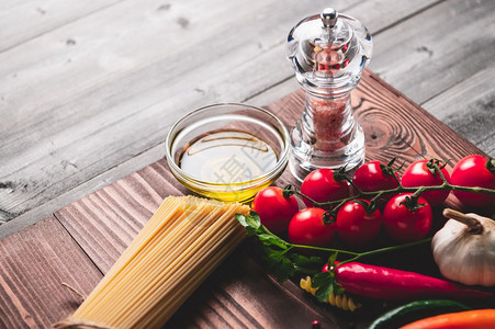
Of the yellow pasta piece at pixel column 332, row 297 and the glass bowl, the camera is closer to the yellow pasta piece.
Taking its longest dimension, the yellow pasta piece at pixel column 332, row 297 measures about 4.0 cm.
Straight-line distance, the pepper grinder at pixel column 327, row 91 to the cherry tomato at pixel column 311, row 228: 10.0 cm.
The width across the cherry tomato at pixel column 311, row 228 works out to 3.0 cm.
